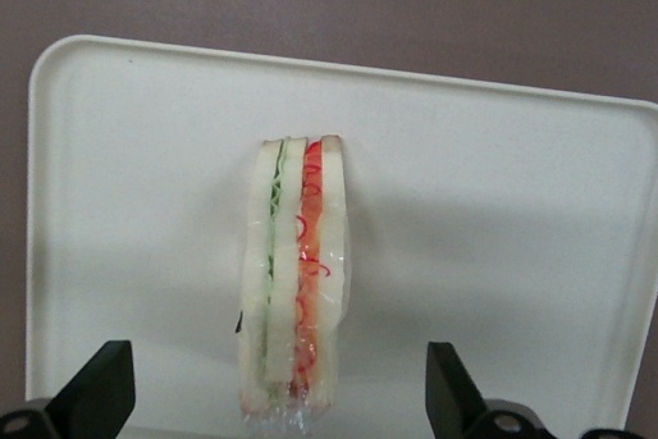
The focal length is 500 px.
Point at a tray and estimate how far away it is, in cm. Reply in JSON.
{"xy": [512, 209], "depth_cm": 29.8}
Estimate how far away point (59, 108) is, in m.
0.294
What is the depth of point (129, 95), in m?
0.292
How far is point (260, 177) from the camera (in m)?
0.276
